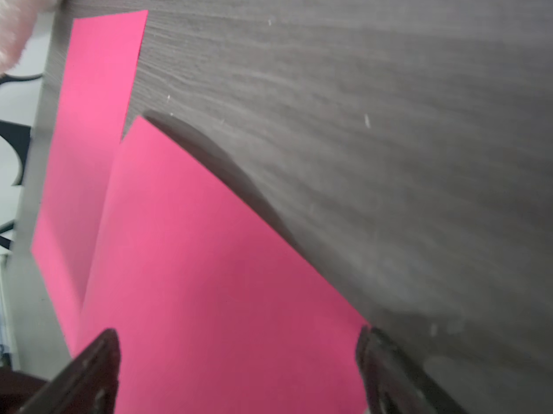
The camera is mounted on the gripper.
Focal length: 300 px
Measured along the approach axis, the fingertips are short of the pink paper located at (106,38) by 243 mm.
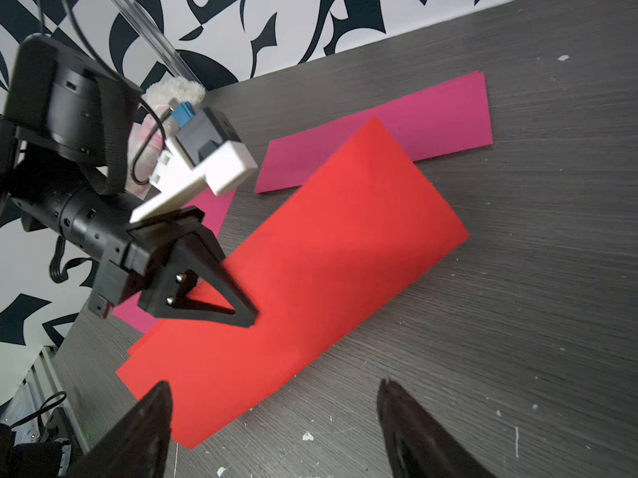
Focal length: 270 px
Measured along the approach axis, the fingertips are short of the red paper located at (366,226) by 105 mm.
